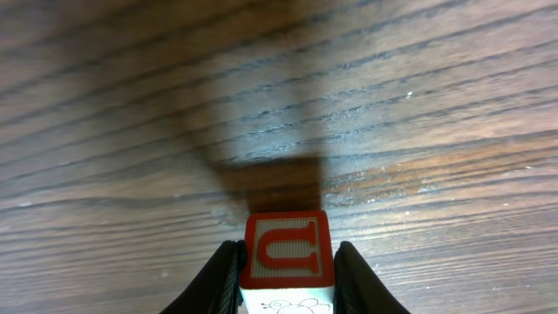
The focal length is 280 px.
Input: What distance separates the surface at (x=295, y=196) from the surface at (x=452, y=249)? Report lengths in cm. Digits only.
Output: 8.8
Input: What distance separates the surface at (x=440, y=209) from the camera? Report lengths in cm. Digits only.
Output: 11.4
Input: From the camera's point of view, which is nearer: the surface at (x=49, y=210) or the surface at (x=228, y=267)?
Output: surface at (x=228, y=267)
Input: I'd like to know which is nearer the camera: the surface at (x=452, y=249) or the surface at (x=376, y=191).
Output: surface at (x=376, y=191)
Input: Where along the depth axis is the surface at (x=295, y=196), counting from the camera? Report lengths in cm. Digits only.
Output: 10.4
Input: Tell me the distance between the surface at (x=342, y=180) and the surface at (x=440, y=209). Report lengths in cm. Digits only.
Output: 4.7
